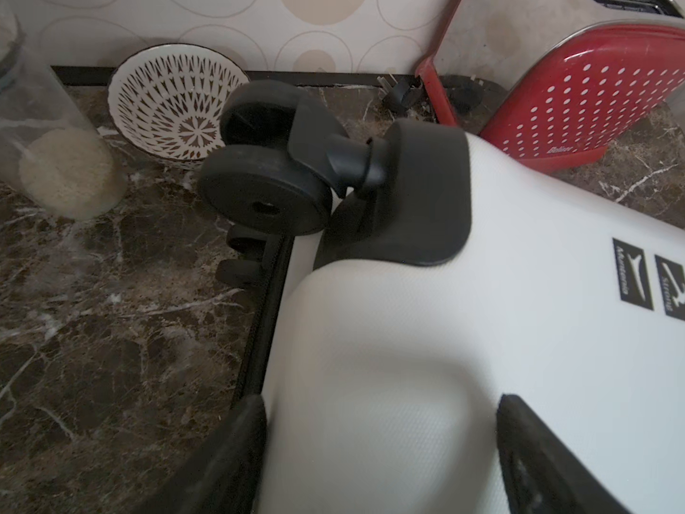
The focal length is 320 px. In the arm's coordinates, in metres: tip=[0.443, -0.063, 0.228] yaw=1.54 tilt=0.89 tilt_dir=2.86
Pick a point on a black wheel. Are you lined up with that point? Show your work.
Black wheel: at (256, 186)
Where the gripper would land if lowered straight down: (381, 410)
Offset right in the image ≈ -0.044 m
Offset up in the image ≈ 0.068 m
Image right, in the arm's axes = (cos(yaw), sin(yaw)) = (cos(1.54), sin(1.54)) = (0.031, 1.000)
Image up, in the arm's axes = (-sin(yaw), cos(yaw)) = (-1.000, 0.031)
Move = offset right · image right + offset up · image up = -0.044 · (0.031, 1.000) + 0.068 · (-1.000, 0.031) = (-0.069, -0.042) m
Goal = tip + move = (0.443, -0.063) + (-0.069, -0.042) = (0.374, -0.105) m
Distance to move = √((-0.069)² + (-0.042)²) = 0.081 m
Lined up (within 0.02 m)? 0.081 ≥ 0.02, so no
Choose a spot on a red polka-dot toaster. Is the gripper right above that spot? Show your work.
Red polka-dot toaster: at (566, 33)
Where the gripper would land if lowered straight down: (381, 410)
Offset right in the image ≈ 0.184 m
Offset up in the image ≈ 0.265 m
Image right, in the arm's axes = (cos(yaw), sin(yaw)) = (cos(1.54), sin(1.54)) = (0.031, 1.000)
Image up, in the arm's axes = (-sin(yaw), cos(yaw)) = (-1.000, 0.031)
Move = offset right · image right + offset up · image up = 0.184 · (0.031, 1.000) + 0.265 · (-1.000, 0.031) = (-0.259, 0.192) m
Goal = tip + move = (0.443, -0.063) + (-0.259, 0.192) = (0.184, 0.129) m
Distance to move = √((-0.259)² + 0.192²) = 0.322 m
Lined up (within 0.02 m)? 0.322 ≥ 0.02, so no
